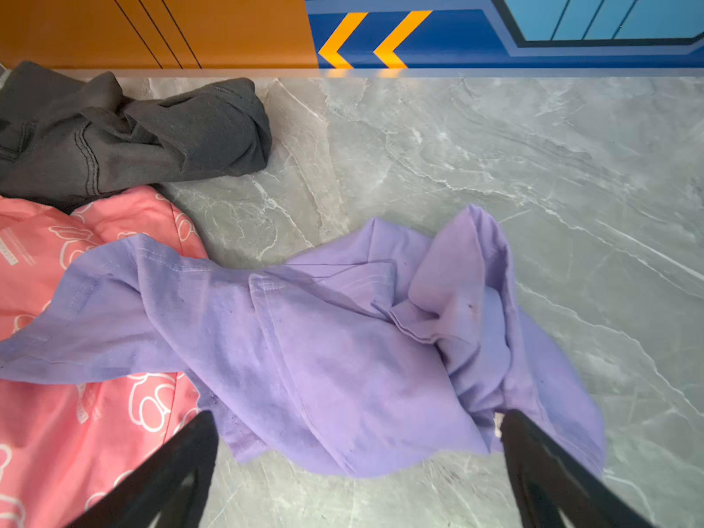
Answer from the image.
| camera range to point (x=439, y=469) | 24.3 cm |
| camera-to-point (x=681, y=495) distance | 21.6 cm |
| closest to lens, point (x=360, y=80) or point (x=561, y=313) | point (x=561, y=313) |
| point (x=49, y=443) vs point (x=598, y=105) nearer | point (x=49, y=443) |
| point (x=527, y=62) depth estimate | 39.9 cm |
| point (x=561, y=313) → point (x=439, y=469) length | 16.9 cm |
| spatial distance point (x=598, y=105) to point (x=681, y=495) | 36.8 cm |
